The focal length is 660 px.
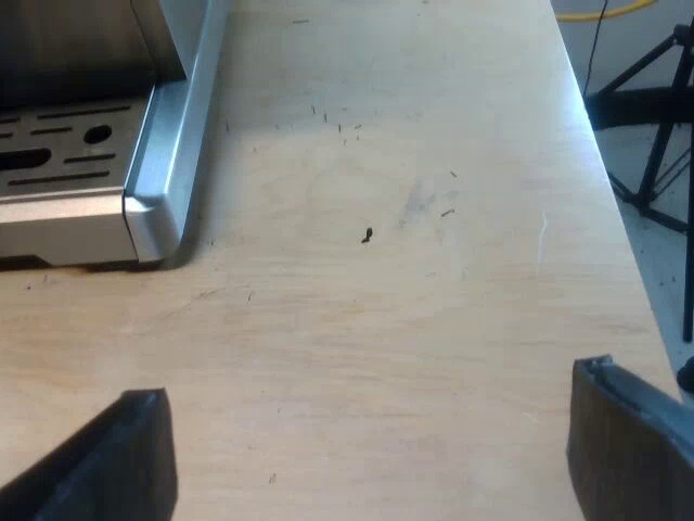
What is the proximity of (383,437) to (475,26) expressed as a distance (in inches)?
14.79

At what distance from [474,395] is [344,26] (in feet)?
1.214

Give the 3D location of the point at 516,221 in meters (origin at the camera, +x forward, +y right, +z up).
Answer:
(0.432, 0.104, 0.033)

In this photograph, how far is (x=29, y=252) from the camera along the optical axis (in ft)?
1.395

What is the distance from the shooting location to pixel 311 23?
1.948ft

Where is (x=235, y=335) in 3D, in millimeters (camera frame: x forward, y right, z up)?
(401, -73, -38)

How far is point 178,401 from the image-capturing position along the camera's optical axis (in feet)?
1.239

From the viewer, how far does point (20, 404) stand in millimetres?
387

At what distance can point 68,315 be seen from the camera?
423mm

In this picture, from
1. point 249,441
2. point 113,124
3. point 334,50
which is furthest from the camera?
point 334,50

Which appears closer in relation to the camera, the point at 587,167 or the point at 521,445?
the point at 521,445

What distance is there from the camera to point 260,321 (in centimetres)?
40.5

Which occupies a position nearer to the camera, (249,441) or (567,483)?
(567,483)

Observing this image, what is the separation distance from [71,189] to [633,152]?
4.295 ft

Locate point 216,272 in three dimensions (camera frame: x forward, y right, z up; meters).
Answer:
(0.432, -0.092, 0.000)

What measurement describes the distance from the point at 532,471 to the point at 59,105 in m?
0.388

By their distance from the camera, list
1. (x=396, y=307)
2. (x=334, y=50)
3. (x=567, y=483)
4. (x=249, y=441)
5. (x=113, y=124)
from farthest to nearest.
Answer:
(x=334, y=50) → (x=113, y=124) → (x=396, y=307) → (x=249, y=441) → (x=567, y=483)

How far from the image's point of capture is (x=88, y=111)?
45.6 cm

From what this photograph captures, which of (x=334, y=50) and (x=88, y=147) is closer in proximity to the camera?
(x=88, y=147)

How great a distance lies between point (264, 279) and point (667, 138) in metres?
1.076

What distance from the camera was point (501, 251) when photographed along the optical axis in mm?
418

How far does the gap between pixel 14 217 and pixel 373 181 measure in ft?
0.755

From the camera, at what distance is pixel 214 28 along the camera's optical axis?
535 millimetres
